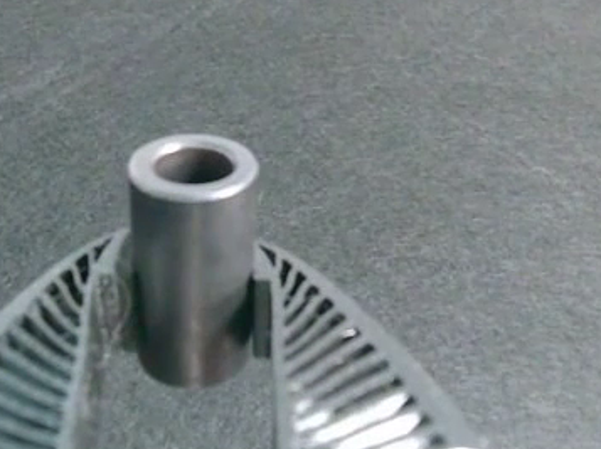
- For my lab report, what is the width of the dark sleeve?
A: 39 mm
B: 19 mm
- B
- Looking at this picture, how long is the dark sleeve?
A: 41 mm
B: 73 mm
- A
